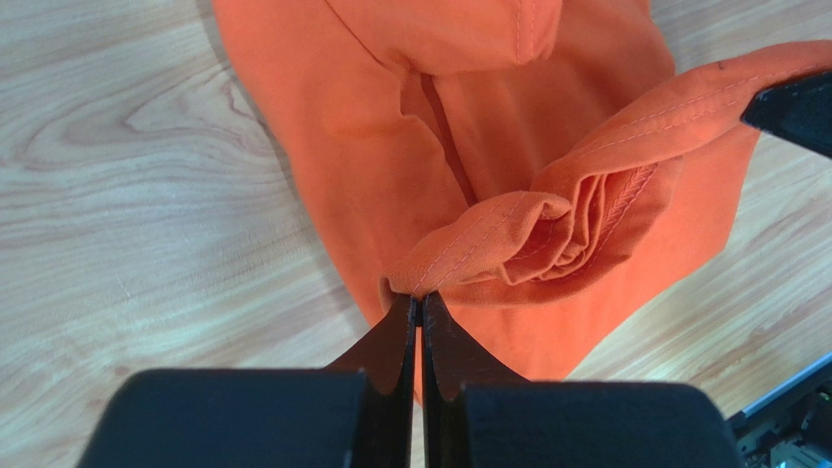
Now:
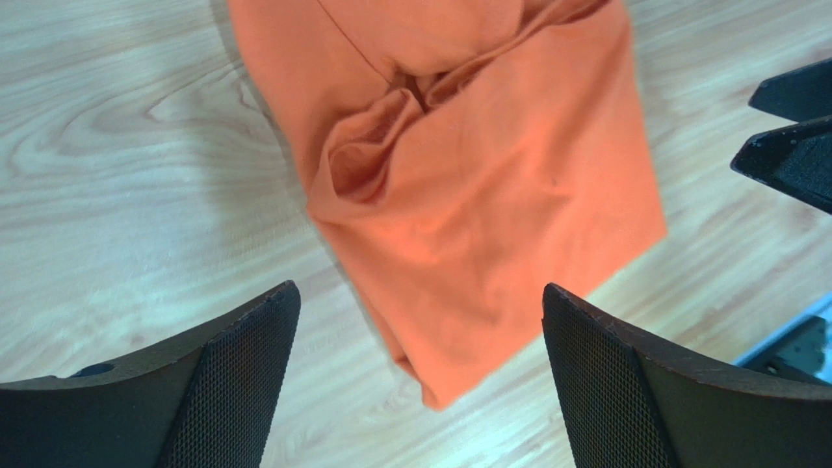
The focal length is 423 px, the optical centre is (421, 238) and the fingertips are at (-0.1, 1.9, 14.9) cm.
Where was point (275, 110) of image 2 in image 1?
[270, 117]
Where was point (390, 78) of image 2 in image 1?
[403, 77]
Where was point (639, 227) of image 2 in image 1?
[696, 251]
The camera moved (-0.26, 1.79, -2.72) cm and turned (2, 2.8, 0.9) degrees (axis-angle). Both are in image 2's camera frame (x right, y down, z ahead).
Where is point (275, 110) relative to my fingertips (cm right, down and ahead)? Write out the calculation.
Match in image 1: (270, 117)
Lens distortion: small
Without the rotation = (270, 117) rotated by (-2, -2.8, -0.9) degrees = (246, 133)
Disparity in x = 246 - 275 = -29 px
Pixels from centre = 246 - 421 = -175 px
Depth = (focal length × move right - pixels from centre × move ahead) / disparity = (423 × (-0.26) - (-175) × (-2.72)) / (-29) = (-109.98 - 476) / (-29) = -585.98 / (-29) = 20.2 cm
Right of the camera = (x - centre x) × depth / focal length = (275 - 421) × 20.2 / 423 = -7.0 cm
Down from the camera = (y - centre y) × depth / focal length = (110 - 238) × 20.2 / 423 = -6.1 cm
From the fingertips = (right, down, depth) - fingertips = (-7.0, -6.1, 20.2) - (-0.1, 1.9, 14.9) = (-6.9, -8.0, 5.3) cm
Between the fingers? no
